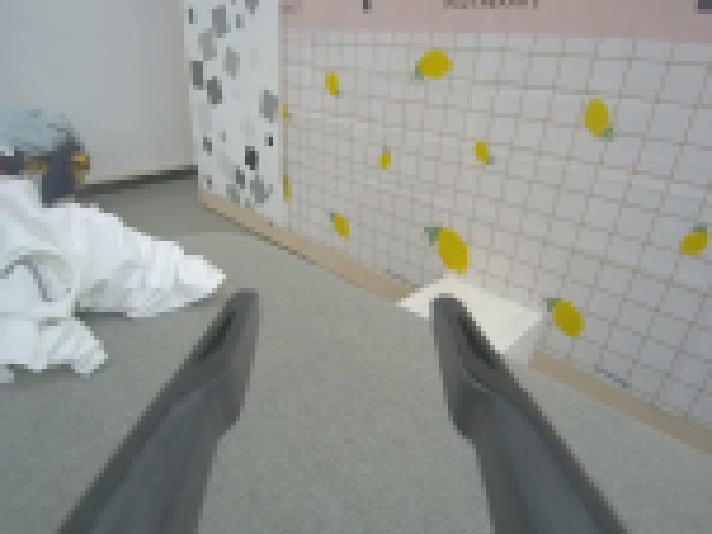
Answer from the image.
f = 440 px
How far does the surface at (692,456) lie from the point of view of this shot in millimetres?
Approximately 292mm.

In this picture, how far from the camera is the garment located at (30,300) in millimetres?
About 312mm from the camera.

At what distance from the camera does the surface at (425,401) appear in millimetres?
The surface at (425,401) sits about 310mm away.

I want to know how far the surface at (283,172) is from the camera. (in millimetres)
Looks like 1255mm.

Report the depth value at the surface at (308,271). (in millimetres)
It's 491mm away.

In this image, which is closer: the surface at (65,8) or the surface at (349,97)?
That's the surface at (349,97).

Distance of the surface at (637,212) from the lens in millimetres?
Maybe 689mm.

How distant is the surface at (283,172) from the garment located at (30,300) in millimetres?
The distance is about 991mm.

